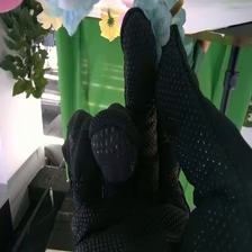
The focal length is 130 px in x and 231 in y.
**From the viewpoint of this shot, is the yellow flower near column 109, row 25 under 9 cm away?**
No

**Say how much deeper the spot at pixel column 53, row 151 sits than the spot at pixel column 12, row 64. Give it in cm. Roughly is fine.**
95 cm

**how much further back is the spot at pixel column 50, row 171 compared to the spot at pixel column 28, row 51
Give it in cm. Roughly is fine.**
56 cm

